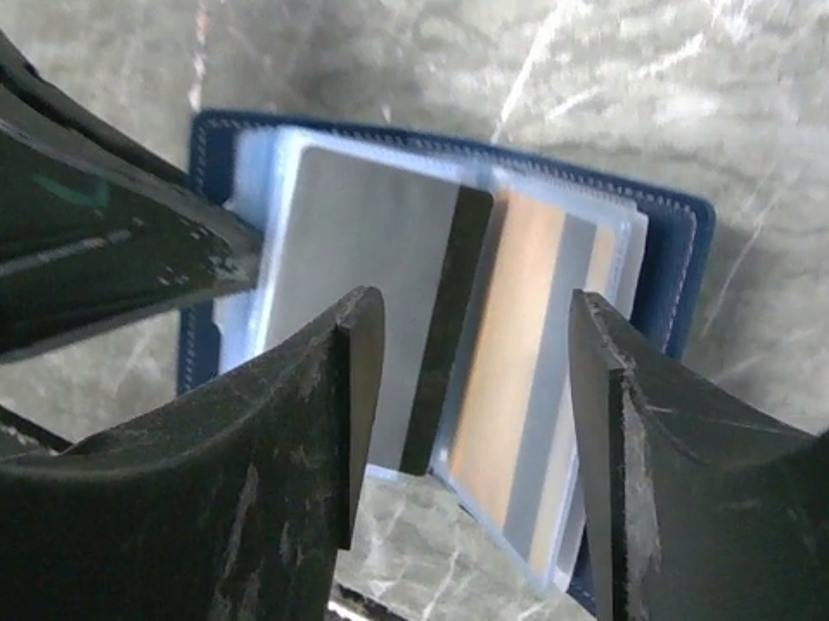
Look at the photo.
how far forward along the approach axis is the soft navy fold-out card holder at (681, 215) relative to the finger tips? About 1.4 inches
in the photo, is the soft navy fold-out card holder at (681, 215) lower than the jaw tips No
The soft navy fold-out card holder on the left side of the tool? No
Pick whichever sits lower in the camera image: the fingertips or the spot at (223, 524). The spot at (223, 524)
